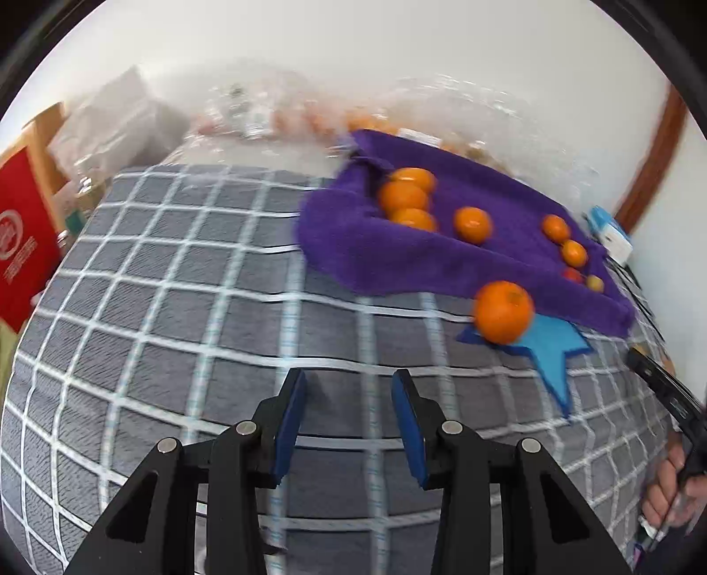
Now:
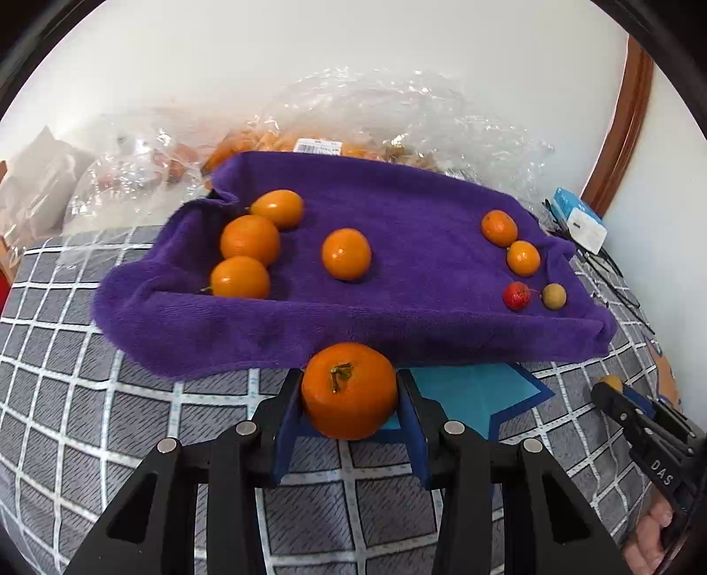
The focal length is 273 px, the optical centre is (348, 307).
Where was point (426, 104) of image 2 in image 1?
[504, 119]
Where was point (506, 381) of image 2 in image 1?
[567, 332]
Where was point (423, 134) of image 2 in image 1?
[499, 143]
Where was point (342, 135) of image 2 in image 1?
[437, 131]
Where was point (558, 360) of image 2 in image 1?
[596, 329]
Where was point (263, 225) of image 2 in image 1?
[421, 191]
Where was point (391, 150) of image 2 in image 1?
[471, 150]
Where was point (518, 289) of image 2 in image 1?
[572, 273]
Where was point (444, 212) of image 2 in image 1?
[517, 210]
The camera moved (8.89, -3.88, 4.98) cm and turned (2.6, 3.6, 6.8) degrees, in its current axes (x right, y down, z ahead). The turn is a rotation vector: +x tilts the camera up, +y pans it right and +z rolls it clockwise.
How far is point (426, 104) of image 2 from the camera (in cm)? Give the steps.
Match in image 1: (504, 119)
Lens distortion: too large to triangulate
Depth by eye: about 30.2 cm
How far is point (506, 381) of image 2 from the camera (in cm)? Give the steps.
Match in image 1: (567, 332)
Lens distortion: too large to triangulate
Depth by eye: about 15.1 cm
